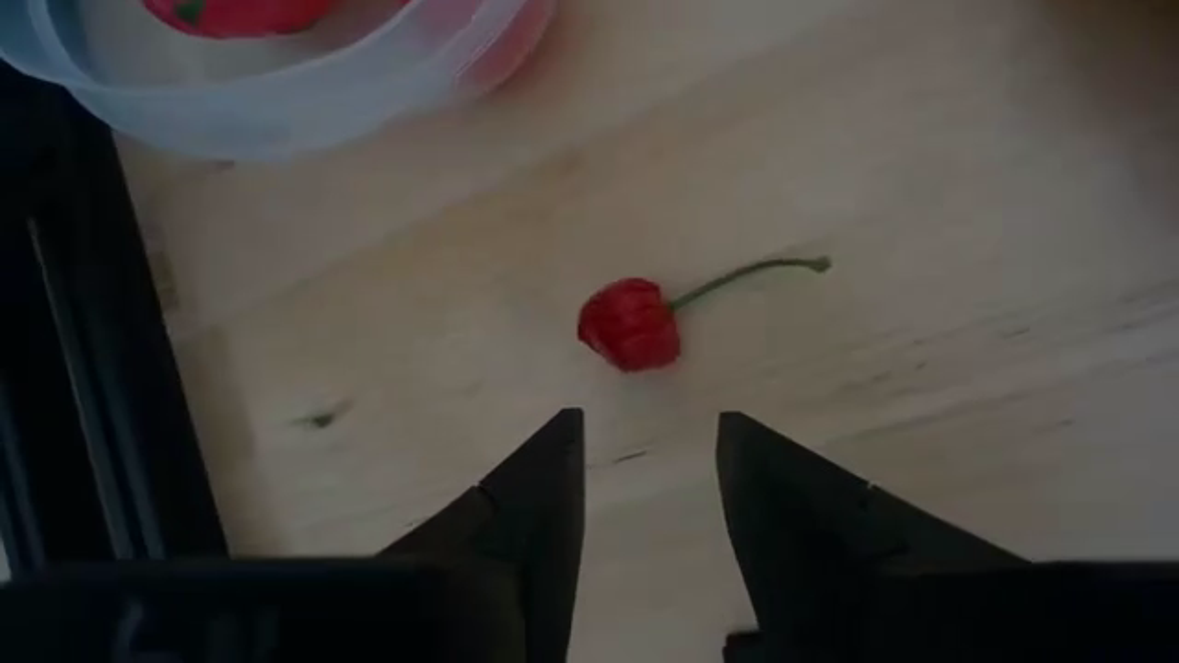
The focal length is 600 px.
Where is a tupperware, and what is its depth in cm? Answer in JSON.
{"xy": [277, 113], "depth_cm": 13.8}
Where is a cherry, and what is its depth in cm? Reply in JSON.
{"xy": [629, 323], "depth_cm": 14.0}
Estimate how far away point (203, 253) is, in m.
0.203
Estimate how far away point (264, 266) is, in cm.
19.4
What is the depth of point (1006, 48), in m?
0.125
